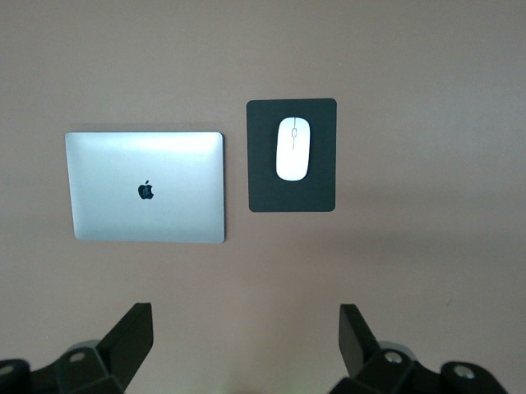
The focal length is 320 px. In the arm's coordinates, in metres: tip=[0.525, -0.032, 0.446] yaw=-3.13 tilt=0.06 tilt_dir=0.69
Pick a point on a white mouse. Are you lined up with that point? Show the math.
White mouse: at (292, 149)
Going straight down, the gripper lands at: (272, 202)
Error right in the picture ~ 0.039 m
Error up in the picture ~ 0.100 m
Picture right, in the arm's axes = (cos(yaw), sin(yaw)) = (cos(-3.13), sin(-3.13)) = (-1.000, -0.012)
Picture up, in the arm's axes = (-sin(yaw), cos(yaw)) = (0.012, -1.000)
Move = error right * picture right + error up * picture up = 0.039 * (-1.000, -0.012) + 0.100 * (0.012, -1.000) = (-0.038, -0.100) m
Goal = tip + move = (0.525, -0.032) + (-0.038, -0.100) = (0.487, -0.132) m
Length of the move = sqrt((-0.038)**2 + (-0.100)**2) = 0.107 m
Lined up (within 0.02 m)? 0.107 >= 0.02, so no
